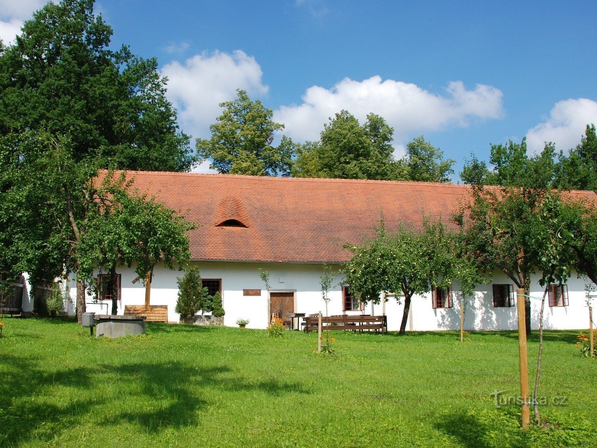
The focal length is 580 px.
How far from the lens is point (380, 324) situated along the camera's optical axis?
69.5ft

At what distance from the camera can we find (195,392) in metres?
8.31

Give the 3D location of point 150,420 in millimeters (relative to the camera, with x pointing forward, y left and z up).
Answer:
(6870, 1776, -2360)

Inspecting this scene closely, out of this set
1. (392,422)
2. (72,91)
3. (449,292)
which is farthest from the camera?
(72,91)

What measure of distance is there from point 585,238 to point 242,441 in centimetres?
1551

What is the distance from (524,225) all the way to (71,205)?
50.0 feet

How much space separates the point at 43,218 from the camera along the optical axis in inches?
702

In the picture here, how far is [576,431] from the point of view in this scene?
266 inches

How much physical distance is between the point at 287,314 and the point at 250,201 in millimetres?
6069

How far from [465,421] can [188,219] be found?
793 inches

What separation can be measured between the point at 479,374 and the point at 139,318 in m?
8.18

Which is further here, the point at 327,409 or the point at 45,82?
the point at 45,82

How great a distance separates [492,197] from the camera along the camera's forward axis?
22206mm

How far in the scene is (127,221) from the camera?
54.5 feet

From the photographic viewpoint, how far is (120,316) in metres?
13.9

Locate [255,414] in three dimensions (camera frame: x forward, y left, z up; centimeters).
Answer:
(734, 55, -243)

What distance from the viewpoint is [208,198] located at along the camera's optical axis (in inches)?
1085

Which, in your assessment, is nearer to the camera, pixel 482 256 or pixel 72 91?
pixel 482 256

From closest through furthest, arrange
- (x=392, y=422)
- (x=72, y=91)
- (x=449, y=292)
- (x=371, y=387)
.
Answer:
(x=392, y=422), (x=371, y=387), (x=449, y=292), (x=72, y=91)

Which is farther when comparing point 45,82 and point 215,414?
point 45,82

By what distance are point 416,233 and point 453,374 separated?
50.4 feet

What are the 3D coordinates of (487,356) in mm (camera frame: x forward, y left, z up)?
(13807, -4515, -3168)

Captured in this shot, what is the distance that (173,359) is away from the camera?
1107 centimetres
